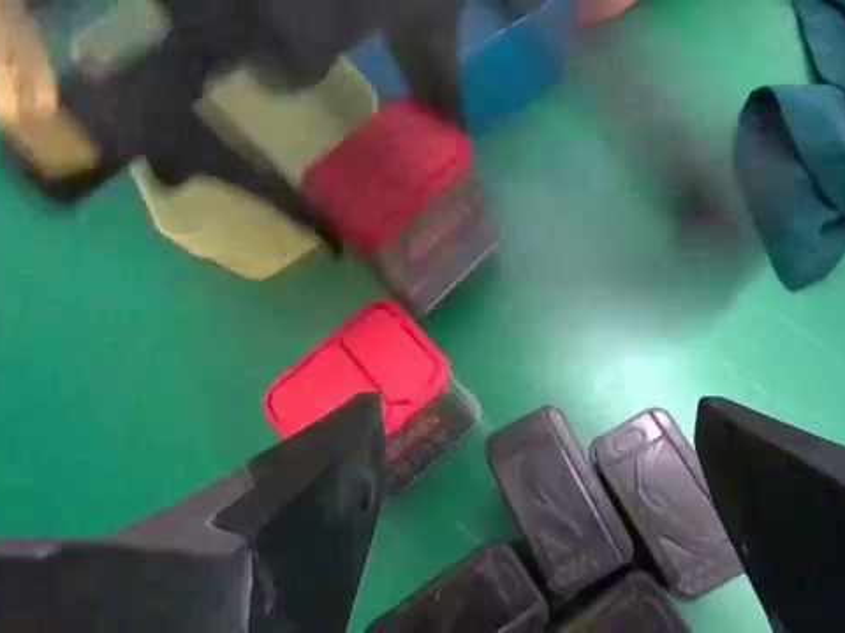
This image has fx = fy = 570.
What gripper opening do I need for the box @ (391, 187)? Tell me briefly.
Answer: 8.3cm
From this vantage point, how far off is the box @ (391, 187)? Tell me briefly.
Answer: The box @ (391, 187) sits about 21.8cm away.
